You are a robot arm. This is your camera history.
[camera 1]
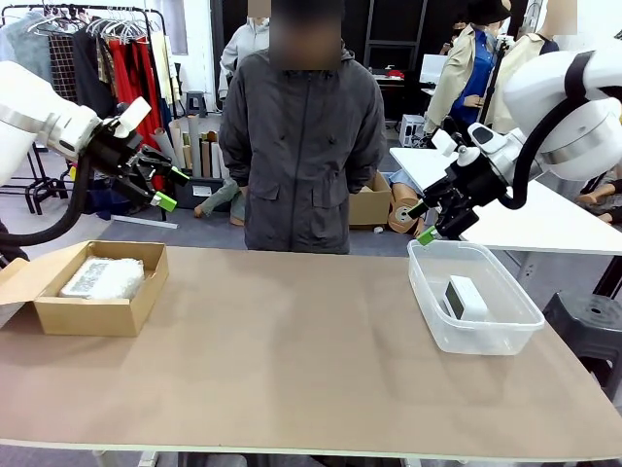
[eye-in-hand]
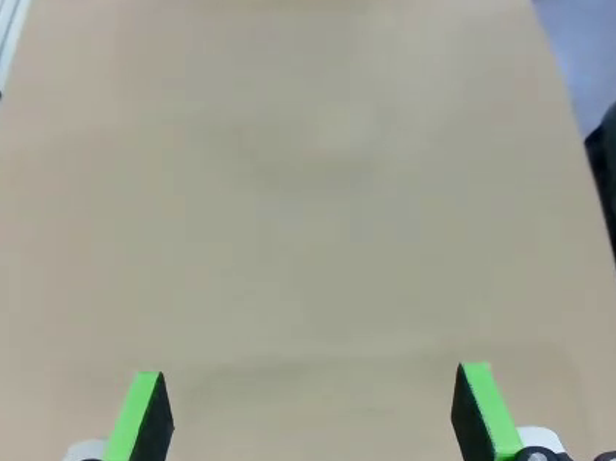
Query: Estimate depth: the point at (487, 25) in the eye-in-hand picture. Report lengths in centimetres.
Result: I'd say 55.4 centimeters.
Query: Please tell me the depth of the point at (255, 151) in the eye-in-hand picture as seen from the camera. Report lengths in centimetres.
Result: 47.2 centimeters or so.
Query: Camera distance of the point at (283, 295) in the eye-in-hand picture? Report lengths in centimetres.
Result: I'd estimate 42.5 centimeters.
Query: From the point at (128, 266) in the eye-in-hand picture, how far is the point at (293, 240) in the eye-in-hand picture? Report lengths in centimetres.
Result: Roughly 13.8 centimeters.
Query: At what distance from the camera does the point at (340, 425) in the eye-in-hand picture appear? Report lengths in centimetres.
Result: 39.0 centimeters from the camera.
